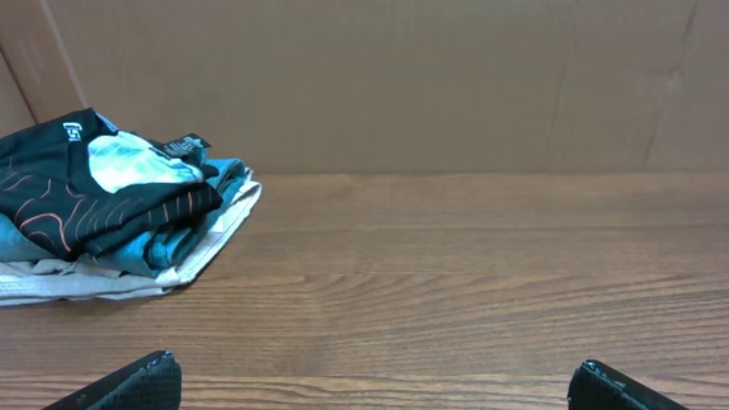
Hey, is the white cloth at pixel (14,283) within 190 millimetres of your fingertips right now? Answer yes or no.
no
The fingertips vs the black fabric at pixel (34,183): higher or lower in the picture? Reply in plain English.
In the picture, the fingertips appear lower than the black fabric at pixel (34,183).
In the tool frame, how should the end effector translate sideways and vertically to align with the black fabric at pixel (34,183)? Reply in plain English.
It's 297 millimetres to the left and 47 millimetres down in the gripper's frame.
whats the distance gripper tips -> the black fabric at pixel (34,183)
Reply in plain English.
It's 399 millimetres.
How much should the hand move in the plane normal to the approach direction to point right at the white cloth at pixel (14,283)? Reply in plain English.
To line the gripper up with the white cloth at pixel (14,283) in its own frame, it should move 325 millimetres to the left and 132 millimetres down.
